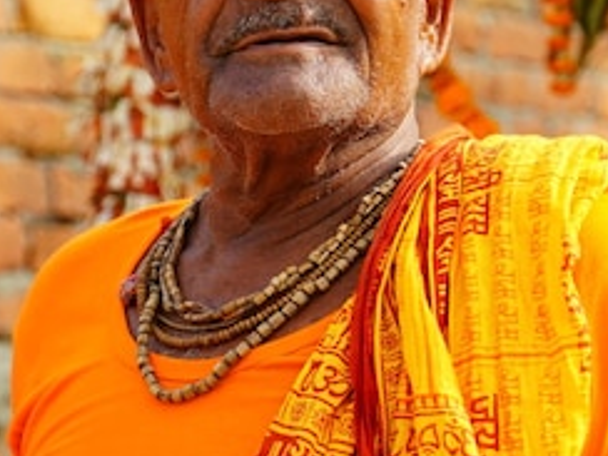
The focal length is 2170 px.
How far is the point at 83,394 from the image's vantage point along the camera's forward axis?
1.95 meters

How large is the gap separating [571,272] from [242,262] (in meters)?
0.39

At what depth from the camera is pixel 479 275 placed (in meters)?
1.68

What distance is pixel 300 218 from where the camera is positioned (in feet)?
6.32

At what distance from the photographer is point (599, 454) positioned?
164 cm

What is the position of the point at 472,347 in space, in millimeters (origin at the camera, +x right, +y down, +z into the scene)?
(128, 91, 1654)

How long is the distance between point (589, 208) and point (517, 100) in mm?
3109

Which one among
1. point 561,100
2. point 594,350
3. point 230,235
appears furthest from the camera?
point 561,100

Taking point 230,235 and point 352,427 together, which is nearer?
point 352,427

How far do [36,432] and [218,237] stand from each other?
9.6 inches

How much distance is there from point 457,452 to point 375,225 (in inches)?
12.3

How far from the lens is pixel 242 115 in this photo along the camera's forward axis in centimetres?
182

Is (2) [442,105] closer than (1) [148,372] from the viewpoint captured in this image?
No

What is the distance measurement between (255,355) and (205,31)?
0.93 ft

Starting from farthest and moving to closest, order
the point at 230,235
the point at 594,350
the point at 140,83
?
the point at 140,83
the point at 230,235
the point at 594,350

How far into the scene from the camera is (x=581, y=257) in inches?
66.4

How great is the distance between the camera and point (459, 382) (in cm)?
165

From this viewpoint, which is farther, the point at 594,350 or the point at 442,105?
the point at 442,105

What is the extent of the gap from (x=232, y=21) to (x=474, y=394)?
1.33 ft

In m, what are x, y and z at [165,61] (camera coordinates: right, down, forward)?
(-0.13, -0.16, 2.04)

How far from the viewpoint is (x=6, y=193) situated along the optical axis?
3.91m

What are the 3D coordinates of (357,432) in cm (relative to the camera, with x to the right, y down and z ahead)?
(4, 16, 167)

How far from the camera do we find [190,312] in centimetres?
192
